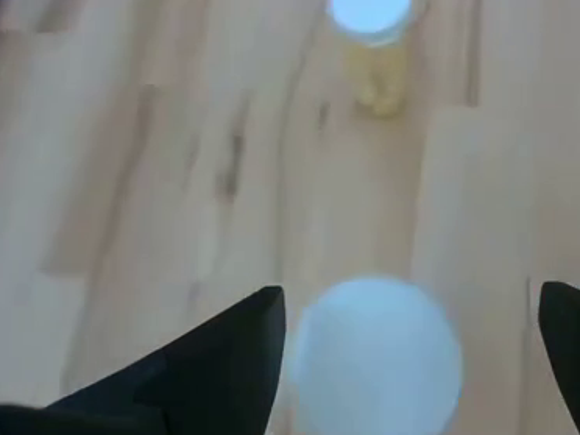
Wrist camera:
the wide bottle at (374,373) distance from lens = 12.5 centimetres
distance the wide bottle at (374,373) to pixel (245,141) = 13.3 centimetres
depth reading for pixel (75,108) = 25.4 centimetres
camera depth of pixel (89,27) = 26.7 centimetres
